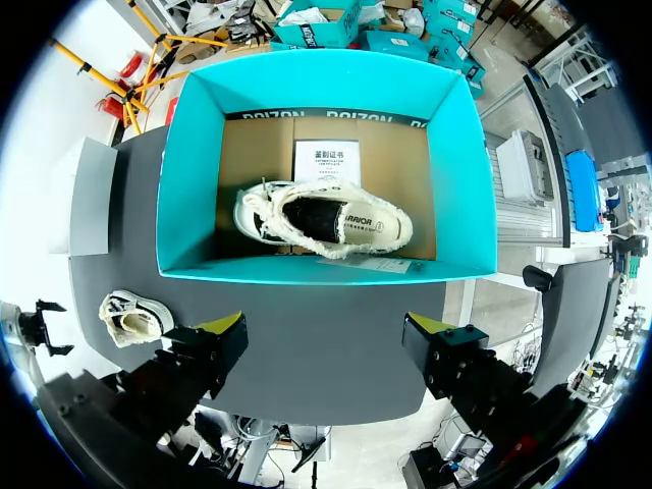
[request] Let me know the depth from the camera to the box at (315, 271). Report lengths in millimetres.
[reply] approx. 219 millimetres
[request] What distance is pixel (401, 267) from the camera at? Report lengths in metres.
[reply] approx. 0.241 metres
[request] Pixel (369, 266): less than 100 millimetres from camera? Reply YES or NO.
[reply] NO
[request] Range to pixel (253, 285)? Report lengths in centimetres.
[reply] approx. 34.8 centimetres
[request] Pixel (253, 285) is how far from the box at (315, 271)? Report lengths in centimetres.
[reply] approx. 17.8 centimetres
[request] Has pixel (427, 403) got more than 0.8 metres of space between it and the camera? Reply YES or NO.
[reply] YES
